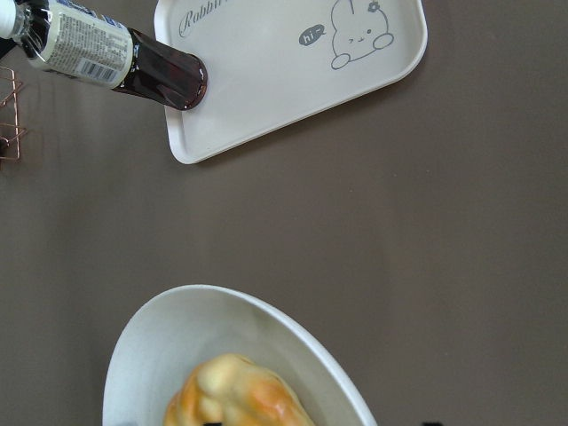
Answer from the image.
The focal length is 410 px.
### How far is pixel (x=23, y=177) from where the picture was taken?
In this image, the depth of pixel (x=23, y=177) is roughly 74 cm.

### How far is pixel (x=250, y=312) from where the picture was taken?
In this image, the depth of pixel (x=250, y=312) is roughly 20 cm.

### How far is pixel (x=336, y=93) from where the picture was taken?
In this image, the depth of pixel (x=336, y=93) is roughly 37 cm.

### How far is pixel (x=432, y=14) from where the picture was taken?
In this image, the depth of pixel (x=432, y=14) is roughly 33 cm.

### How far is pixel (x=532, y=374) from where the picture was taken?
In this image, the depth of pixel (x=532, y=374) is roughly 29 cm.

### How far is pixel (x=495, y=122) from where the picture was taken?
In this image, the depth of pixel (x=495, y=122) is roughly 30 cm.

